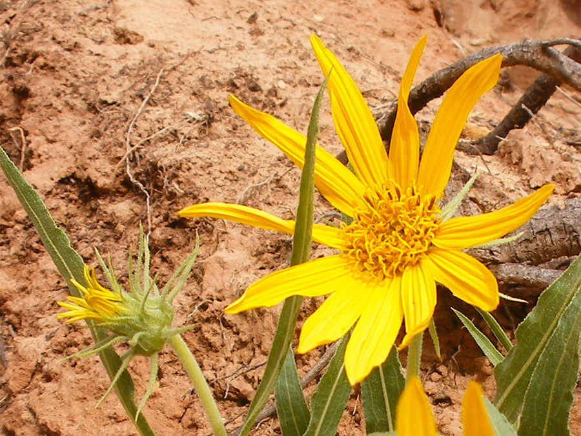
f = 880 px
Compared to 4 centimeters, is the yellow flower at pixel (383, 219) wider?
A) No
B) Yes
=> B
Let me know the length of the yellow petal at pixel (260, 221).
A) 4 centimeters
B) 6 centimeters
=> A
How far back from the lens is the green stem at pixel (414, 356)?
A) 34 centimeters
B) 18 centimeters
=> B
